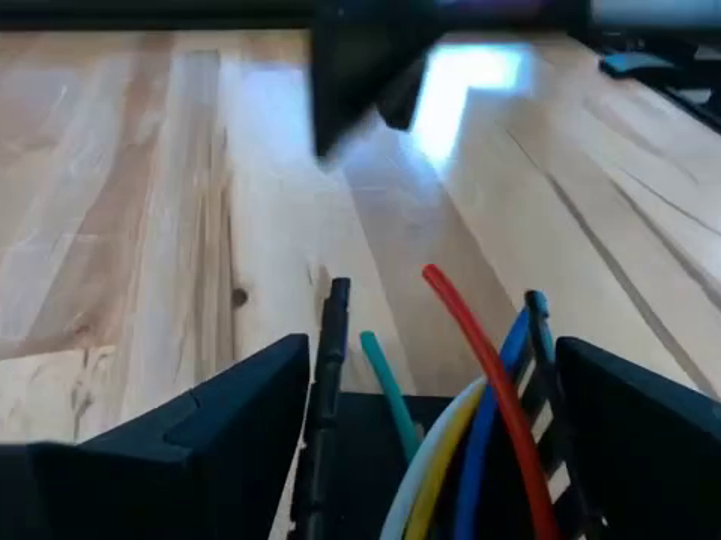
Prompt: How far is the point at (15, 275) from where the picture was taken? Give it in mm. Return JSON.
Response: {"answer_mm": 175}

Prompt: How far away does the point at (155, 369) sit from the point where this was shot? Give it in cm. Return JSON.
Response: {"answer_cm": 14.7}

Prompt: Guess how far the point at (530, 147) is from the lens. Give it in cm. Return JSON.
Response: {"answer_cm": 25.4}

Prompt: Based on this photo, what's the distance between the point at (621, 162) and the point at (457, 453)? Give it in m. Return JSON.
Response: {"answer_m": 0.201}

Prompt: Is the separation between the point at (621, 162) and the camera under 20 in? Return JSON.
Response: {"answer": true}

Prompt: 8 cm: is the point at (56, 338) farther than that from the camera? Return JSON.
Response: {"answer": true}

